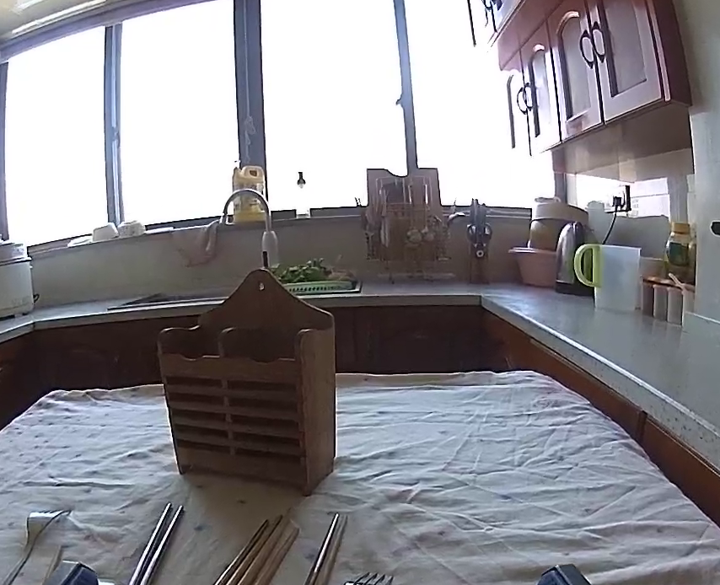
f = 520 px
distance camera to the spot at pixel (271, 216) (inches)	75.6
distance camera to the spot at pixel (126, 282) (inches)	79.8
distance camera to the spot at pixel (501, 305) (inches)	48.8
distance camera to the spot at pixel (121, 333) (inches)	58.3
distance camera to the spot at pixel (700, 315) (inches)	34.0
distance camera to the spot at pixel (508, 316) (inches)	45.5
